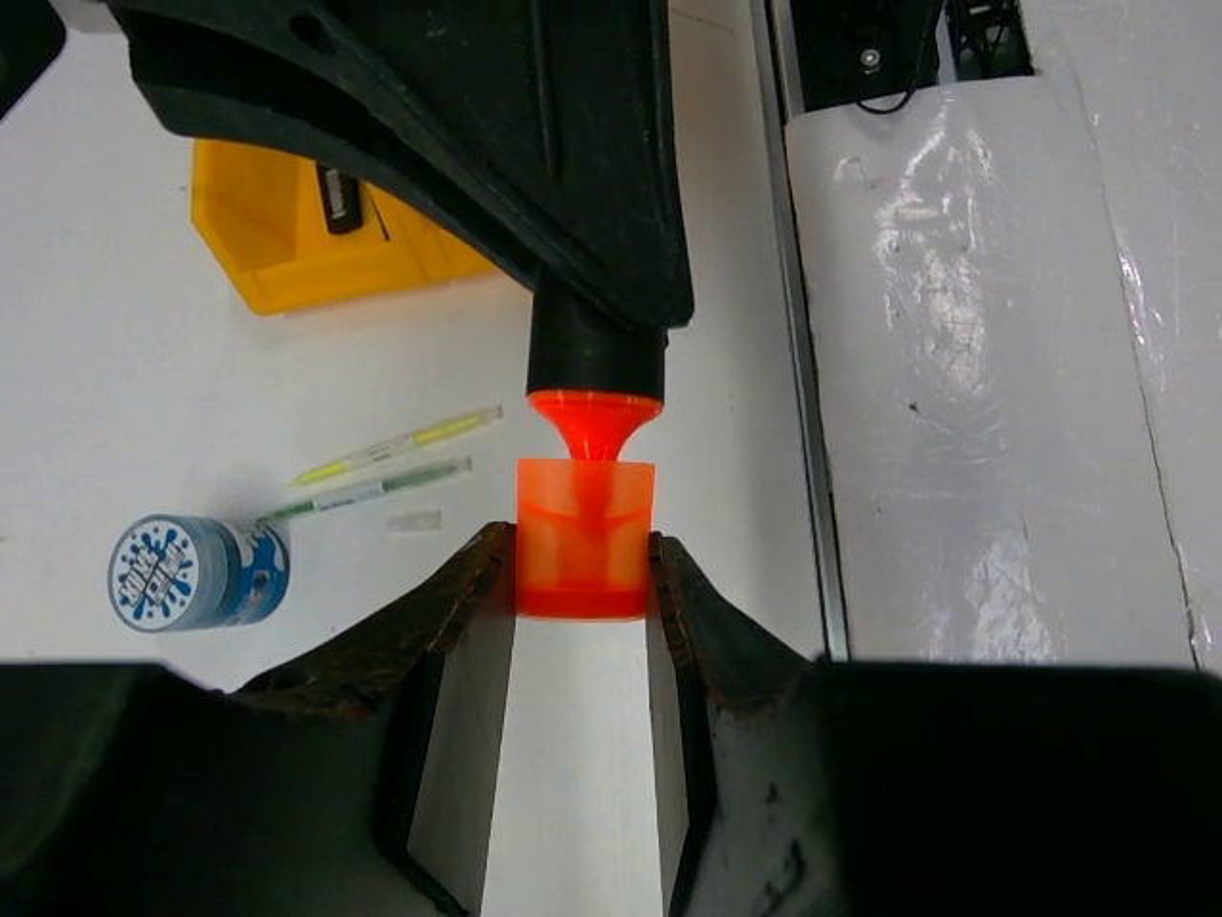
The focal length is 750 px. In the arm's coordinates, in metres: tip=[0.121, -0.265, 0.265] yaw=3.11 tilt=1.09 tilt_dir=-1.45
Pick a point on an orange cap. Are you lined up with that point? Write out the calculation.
Orange cap: pixel (583, 511)
Where the gripper would land if it went straight down: (580, 549)
Error right in the picture ≈ 0.004 m
Error up in the picture ≈ 0.006 m
Picture right, in the arm's axes = (cos(yaw), sin(yaw)) = (cos(3.11), sin(3.11)) = (-1.000, 0.032)
Picture up, in the arm's axes = (-sin(yaw), cos(yaw)) = (-0.032, -1.000)
Move = error right × picture right + error up × picture up = 0.004 × (-1.000, 0.032) + 0.006 × (-0.032, -1.000) = (-0.004, -0.006) m
Target = tip + move = (0.121, -0.265) + (-0.004, -0.006) = (0.117, -0.271) m
Distance to move = √((-0.004)² + (-0.006)²) = 0.007 m
Lined up (within 0.02 m)? 0.007 < 0.02, so yes
